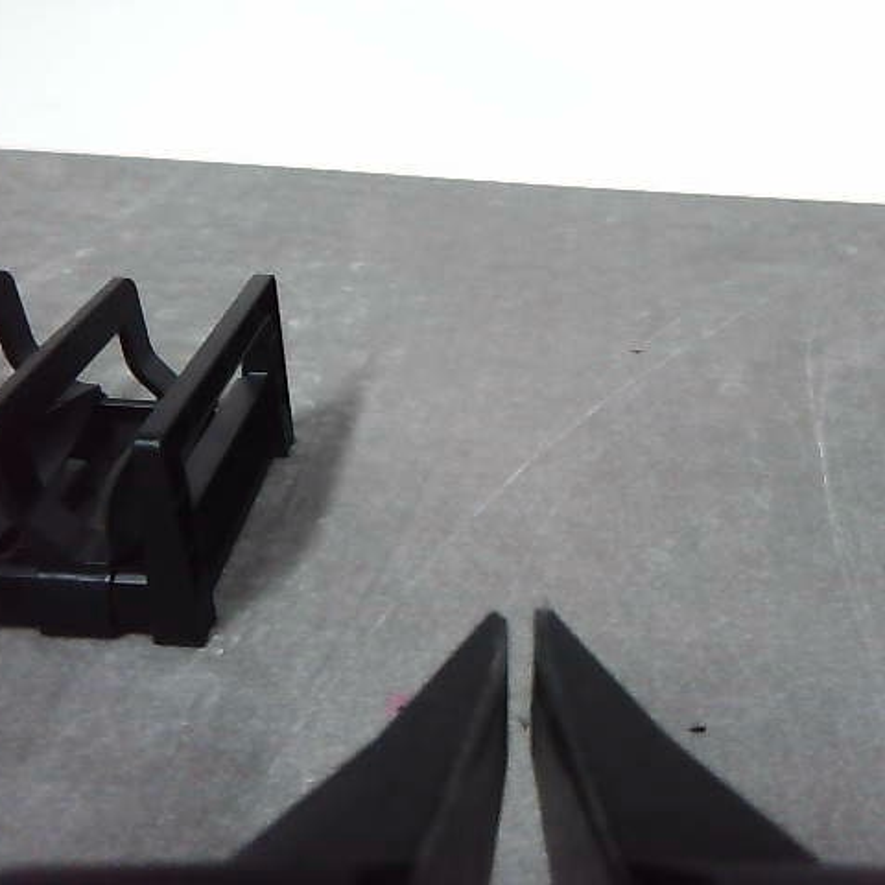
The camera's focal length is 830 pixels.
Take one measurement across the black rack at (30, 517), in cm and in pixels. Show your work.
Physical size: about 12.5 cm
Opposite edges: (99, 635), (104, 287)
Size in pixels = sqrt((104 - 99)^2 + (635 - 287)^2) = 348 px
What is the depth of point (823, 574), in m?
0.32
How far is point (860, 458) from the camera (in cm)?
38.3
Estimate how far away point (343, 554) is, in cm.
30.9
